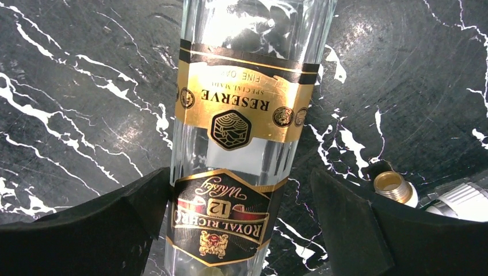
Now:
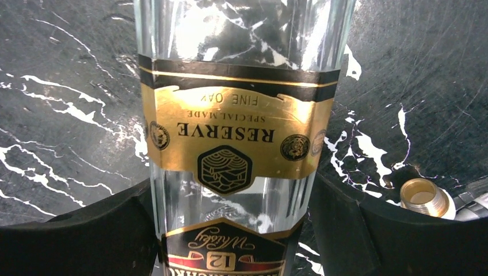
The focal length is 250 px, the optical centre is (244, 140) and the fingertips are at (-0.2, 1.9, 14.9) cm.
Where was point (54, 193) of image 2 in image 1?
[81, 157]
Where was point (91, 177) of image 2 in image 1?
[115, 146]
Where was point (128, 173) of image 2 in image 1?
[147, 145]
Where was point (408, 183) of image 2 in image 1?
[381, 175]
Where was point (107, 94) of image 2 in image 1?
[141, 76]
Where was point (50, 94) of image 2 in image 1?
[95, 71]
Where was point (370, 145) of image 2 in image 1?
[351, 140]
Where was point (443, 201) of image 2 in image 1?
[407, 190]
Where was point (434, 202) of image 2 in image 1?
[399, 190]
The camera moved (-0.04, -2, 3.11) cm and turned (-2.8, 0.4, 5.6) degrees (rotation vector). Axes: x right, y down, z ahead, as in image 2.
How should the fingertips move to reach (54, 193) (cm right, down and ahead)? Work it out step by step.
Same point in image 1: (81, 157)
Lens distortion: small
With the camera's turn undone = (81, 157) rotated by (2.8, -0.4, -5.6) degrees = (81, 161)
Parallax in y = 161 - 193 = -32 px
Pixels from centre = 161 - 140 = 21 px
Depth = (focal length × move down - pixels from centre × move ahead) / parallax = (250 × (-2) - 21 × 3.11) / (-32) = (-500 - 65.31) / (-32) = -565.31 / (-32) = 17.7 cm
Right of the camera ≈ -13.6 cm
Down from the camera ≈ 3.8 cm
Offset = (right, down, depth) - fingertips = (-13.6, 3.8, 17.7) - (-0.2, 1.9, 14.9) = (-13.4, 1.9, 2.8) cm
Would closing now pinch that exact spot? no
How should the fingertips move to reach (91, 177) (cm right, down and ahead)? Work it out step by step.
Same point in image 1: (115, 146)
Lens distortion: small
With the camera's turn undone = (115, 146) rotated by (2.8, -0.4, -5.6) degrees = (114, 146)
Parallax in y = 146 - 177 = -31 px
Pixels from centre = 146 - 140 = 6 px
Depth = (focal length × move down - pixels from centre × move ahead) / parallax = (250 × (-2) - 6 × 3.11) / (-31) = (-500 - 18.66) / (-31) = -518.66 / (-31) = 16.7 cm
Right of the camera = (x - centre x) × depth / focal length = (91 - 244) × 16.7 / 250 = -10.2 cm
Down from the camera = (y - centre y) × depth / focal length = (177 - 140) × 16.7 / 250 = 2.5 cm
Offset = (right, down, depth) - fingertips = (-10.2, 2.5, 16.7) - (-0.2, 1.9, 14.9) = (-10.0, 0.6, 1.8) cm
Would closing now pinch that exact spot? no
